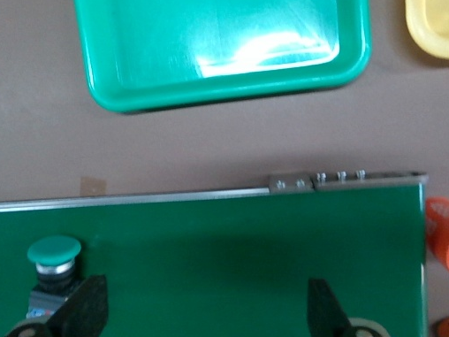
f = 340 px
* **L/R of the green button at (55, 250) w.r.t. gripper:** left
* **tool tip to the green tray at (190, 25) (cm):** 24
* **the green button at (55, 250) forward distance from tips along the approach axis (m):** 0.11
